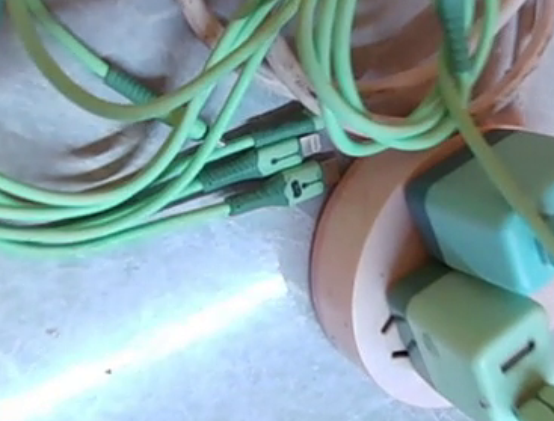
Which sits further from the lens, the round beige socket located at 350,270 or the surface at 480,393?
the round beige socket located at 350,270
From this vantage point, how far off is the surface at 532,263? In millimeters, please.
154 millimeters
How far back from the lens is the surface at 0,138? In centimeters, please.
16 centimeters
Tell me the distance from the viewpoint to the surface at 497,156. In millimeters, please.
176 millimeters
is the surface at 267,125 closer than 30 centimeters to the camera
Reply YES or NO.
YES
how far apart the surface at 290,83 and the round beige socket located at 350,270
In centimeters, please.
6 centimeters
